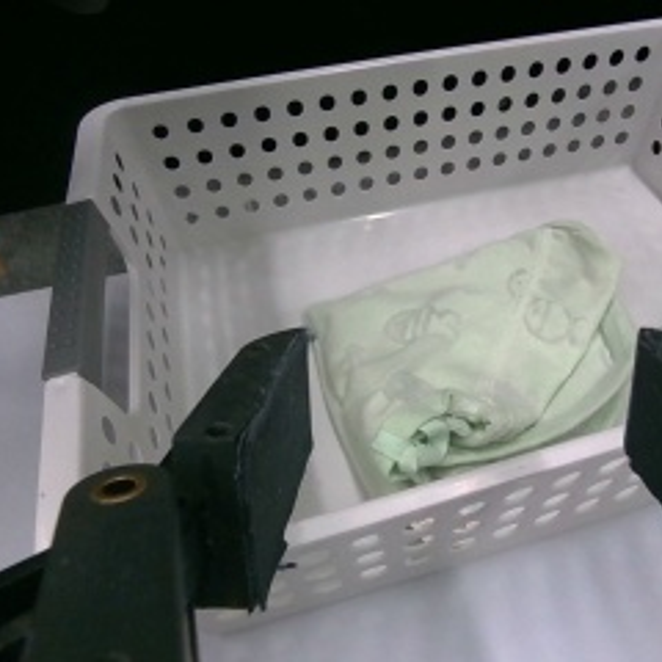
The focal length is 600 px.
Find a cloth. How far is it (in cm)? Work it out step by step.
Location: (467, 351)
Opposite edges: (327, 402), (625, 310)
Apparent size = √((625 - 327)² + (402 - 310)²) = 312 px
True size ≈ 13.2 cm
Depth = focal length · true size / apparent size = 600 · 13.2 / 312 = 25.4 cm
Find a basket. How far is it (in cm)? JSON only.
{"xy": [387, 84], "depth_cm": 27.7}
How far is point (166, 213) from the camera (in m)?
0.290
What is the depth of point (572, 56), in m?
0.293
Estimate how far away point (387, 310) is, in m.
0.259
